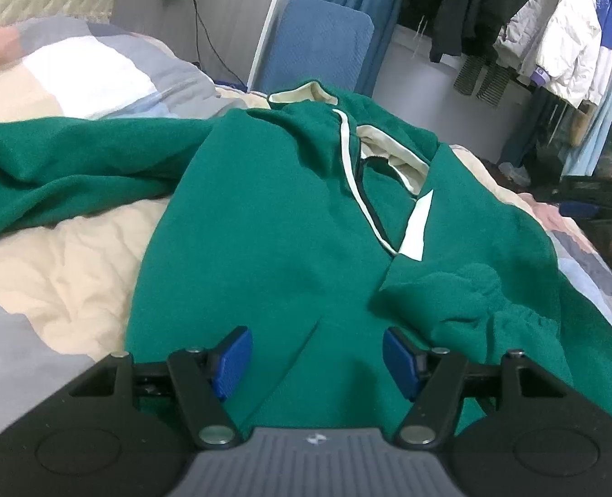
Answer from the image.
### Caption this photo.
A green garment with white trim lies on a bed, seen from behind a black robotic gripper.

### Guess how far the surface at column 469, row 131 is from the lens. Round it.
2.2 m

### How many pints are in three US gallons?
There are 24 US pints in three US gallons.

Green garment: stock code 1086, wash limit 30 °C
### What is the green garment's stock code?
1086

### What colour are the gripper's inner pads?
Blue

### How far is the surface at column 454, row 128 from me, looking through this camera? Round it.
2.2 m

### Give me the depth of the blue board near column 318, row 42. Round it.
1.1 m

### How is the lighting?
Soft and fairly even

